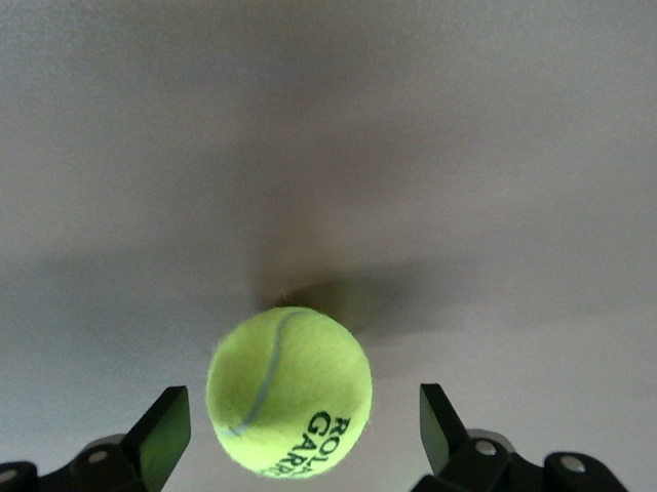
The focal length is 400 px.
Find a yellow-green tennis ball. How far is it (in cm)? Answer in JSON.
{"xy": [288, 392], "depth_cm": 13.2}
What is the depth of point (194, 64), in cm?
12.6
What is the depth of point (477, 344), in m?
0.191
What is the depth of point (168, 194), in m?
0.151
